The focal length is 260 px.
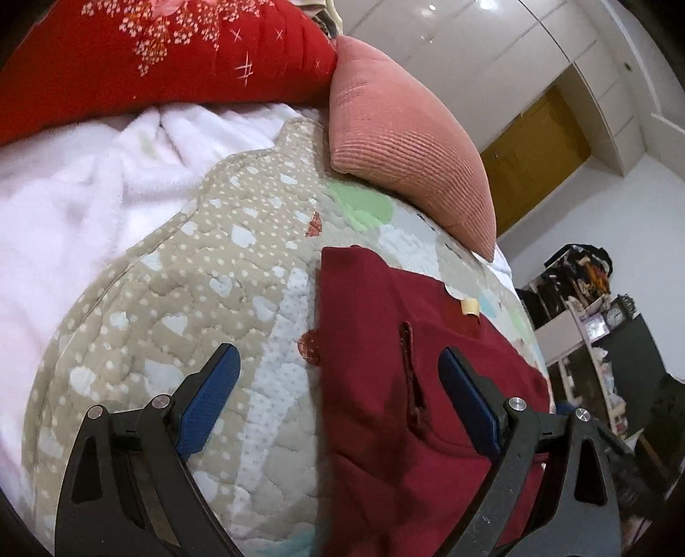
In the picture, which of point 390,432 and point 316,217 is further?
point 316,217

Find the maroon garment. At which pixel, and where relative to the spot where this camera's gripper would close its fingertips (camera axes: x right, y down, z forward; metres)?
(407, 342), offset (0.040, 0.002, 0.016)

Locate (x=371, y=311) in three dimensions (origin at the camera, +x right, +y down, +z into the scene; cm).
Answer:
(1.7, 1.7, 13.8)

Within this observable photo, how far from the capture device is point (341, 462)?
9.5 centimetres

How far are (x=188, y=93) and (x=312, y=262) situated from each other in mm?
202

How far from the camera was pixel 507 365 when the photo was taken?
22.3 centimetres

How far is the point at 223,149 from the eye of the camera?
0.190 m

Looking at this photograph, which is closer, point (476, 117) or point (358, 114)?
point (358, 114)

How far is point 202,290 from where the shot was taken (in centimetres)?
11.7

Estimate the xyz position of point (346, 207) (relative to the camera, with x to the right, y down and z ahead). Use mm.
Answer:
(7, -72, 255)

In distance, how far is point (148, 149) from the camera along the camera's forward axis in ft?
0.463

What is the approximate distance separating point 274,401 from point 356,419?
39 millimetres

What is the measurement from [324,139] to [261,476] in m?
0.369

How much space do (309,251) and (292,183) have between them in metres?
0.076

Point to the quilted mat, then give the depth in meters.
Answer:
(180, 274), 0.112 meters

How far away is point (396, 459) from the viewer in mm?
99

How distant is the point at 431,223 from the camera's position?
14.90 inches

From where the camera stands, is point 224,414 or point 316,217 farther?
point 316,217

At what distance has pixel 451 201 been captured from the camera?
0.360 metres
